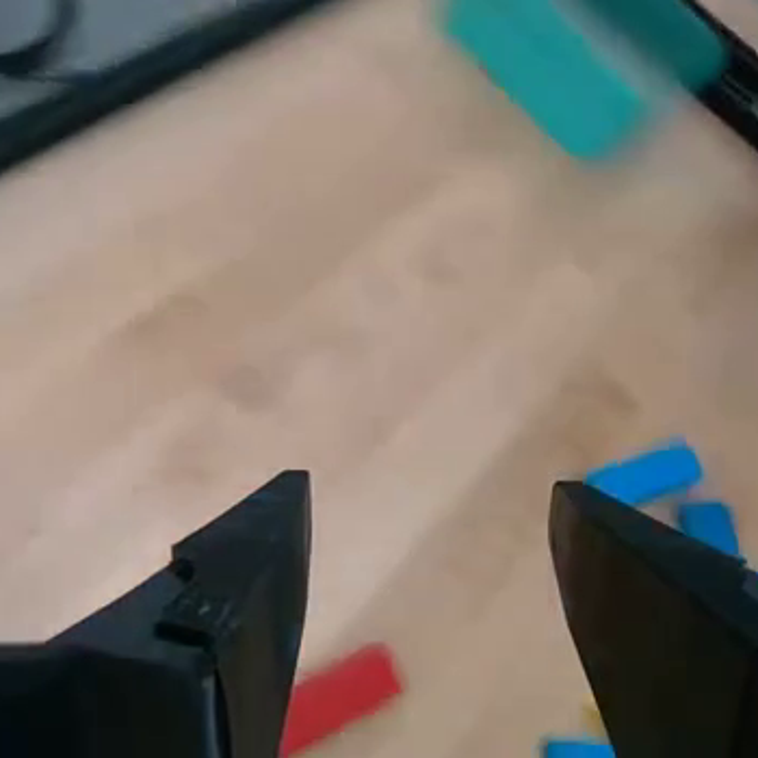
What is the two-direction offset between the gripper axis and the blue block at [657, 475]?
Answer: 15.0 centimeters to the right; 12.6 centimeters down
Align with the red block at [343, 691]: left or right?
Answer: left
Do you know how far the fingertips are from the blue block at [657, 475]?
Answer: 33.4 centimeters
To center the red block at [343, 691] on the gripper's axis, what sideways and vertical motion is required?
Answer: 2.7 centimeters to the left; 17.5 centimeters down
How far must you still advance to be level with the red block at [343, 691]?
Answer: 15.3 centimeters
